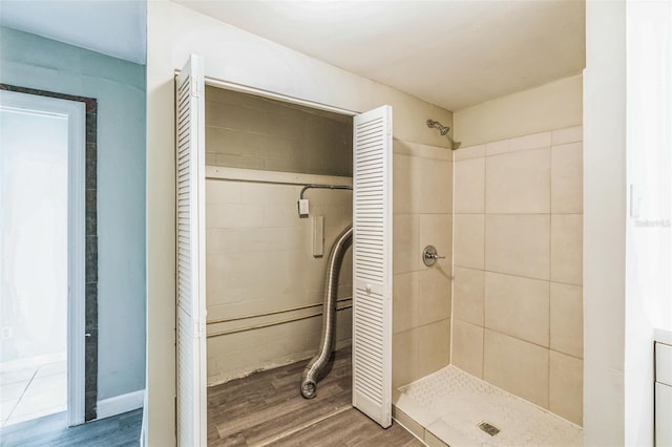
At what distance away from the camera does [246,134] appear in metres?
2.38

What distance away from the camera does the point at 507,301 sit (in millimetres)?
2100

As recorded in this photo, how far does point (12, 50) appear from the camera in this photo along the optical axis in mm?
1505

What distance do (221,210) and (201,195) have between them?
120 centimetres

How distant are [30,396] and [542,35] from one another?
10.2 ft

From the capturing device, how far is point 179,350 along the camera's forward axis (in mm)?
1303

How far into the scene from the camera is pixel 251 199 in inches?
93.6

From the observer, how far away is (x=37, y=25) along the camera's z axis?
1.53m

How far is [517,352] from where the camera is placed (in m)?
2.04

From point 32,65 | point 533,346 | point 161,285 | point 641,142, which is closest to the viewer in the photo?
point 641,142

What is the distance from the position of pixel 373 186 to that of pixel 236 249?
1.18 metres

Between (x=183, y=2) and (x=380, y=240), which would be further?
(x=380, y=240)

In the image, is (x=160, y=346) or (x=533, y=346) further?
(x=533, y=346)

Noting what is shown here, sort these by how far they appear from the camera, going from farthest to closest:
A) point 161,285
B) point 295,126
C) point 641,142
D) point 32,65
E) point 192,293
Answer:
point 295,126 → point 32,65 → point 161,285 → point 192,293 → point 641,142

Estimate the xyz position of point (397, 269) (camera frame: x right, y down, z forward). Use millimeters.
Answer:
(424, 315, 2109)

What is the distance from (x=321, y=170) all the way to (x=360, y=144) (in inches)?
36.0

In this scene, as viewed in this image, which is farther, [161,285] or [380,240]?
[380,240]

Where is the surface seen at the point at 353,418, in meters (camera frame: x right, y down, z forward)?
(0.11, 1.18, 1.85)

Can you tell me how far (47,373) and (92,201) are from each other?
95 cm

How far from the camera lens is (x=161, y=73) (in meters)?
1.26

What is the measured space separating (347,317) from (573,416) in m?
1.73

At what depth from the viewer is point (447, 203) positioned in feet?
7.93

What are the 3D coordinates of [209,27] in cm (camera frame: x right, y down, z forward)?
(-57, -87, 137)
